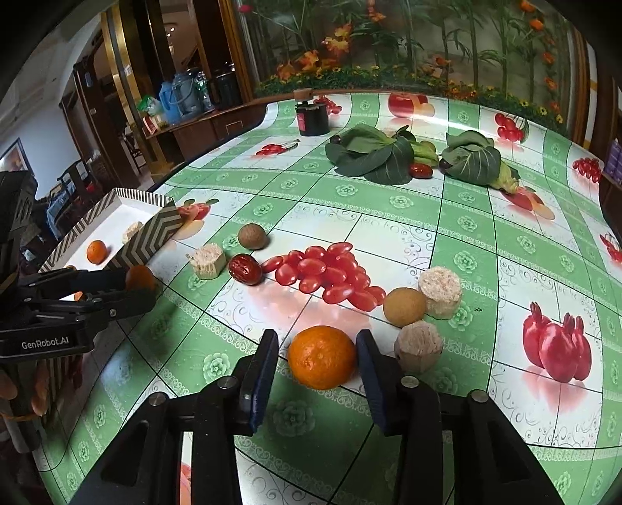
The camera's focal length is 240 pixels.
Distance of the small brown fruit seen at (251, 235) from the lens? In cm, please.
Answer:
18.4 centimetres
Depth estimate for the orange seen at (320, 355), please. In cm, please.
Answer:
10.4 centimetres
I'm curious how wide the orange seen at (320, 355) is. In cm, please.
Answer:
3.3 centimetres
